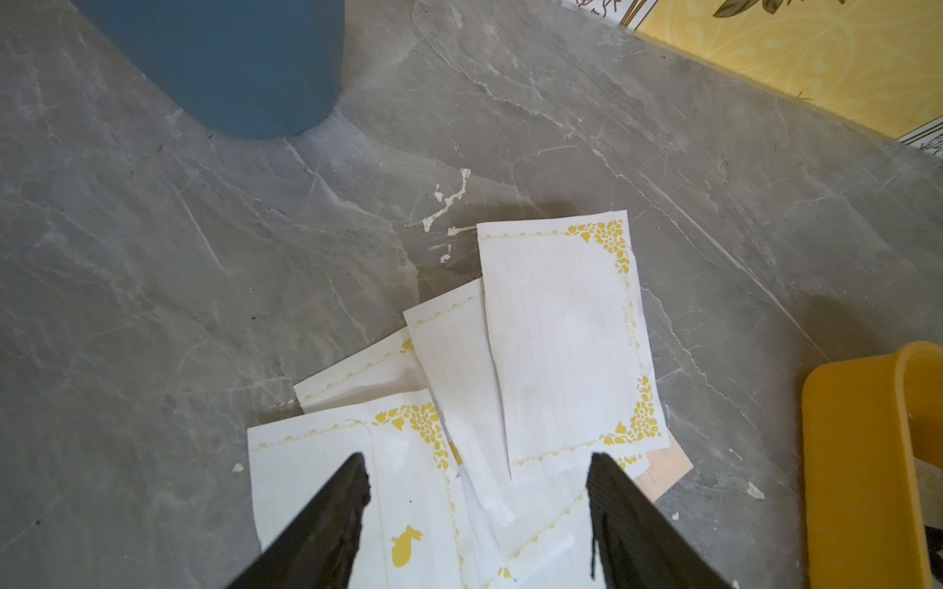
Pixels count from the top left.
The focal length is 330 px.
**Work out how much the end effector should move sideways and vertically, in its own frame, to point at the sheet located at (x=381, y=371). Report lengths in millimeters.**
55 millimeters left, then 43 millimeters down

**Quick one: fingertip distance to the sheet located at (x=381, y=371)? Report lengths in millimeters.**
114 millimeters

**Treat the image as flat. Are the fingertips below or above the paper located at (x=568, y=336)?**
Below

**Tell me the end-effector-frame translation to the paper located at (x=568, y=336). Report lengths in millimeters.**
60 millimeters right, then 34 millimeters down, then 112 millimeters forward

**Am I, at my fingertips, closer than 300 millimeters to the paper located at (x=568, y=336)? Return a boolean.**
True

